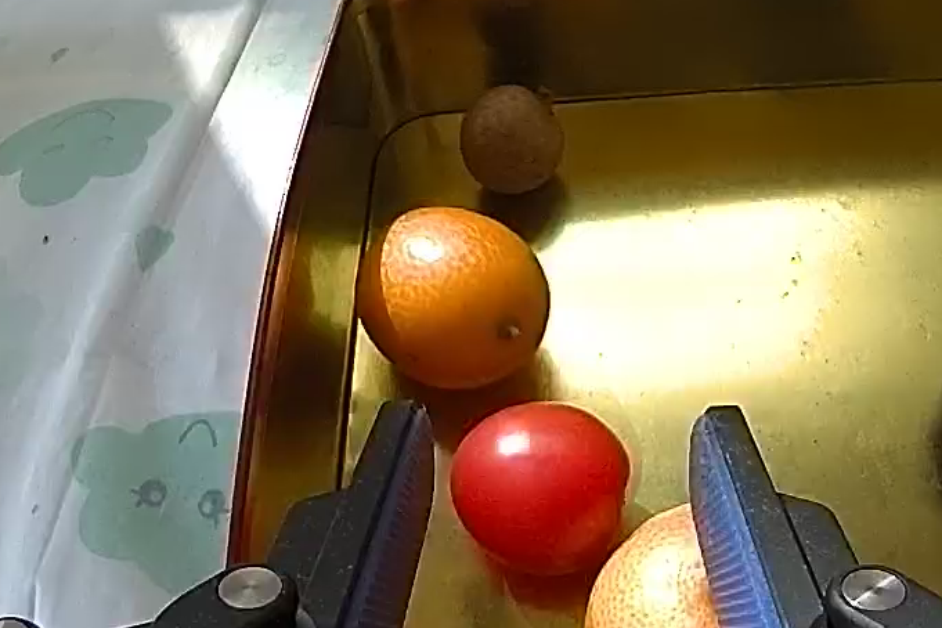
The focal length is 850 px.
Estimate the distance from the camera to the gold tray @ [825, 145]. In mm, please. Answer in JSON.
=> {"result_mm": 216}
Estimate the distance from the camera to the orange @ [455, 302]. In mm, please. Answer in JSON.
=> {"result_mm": 157}
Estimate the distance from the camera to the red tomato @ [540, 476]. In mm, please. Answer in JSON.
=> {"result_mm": 135}
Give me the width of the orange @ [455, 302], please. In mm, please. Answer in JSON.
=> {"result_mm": 36}
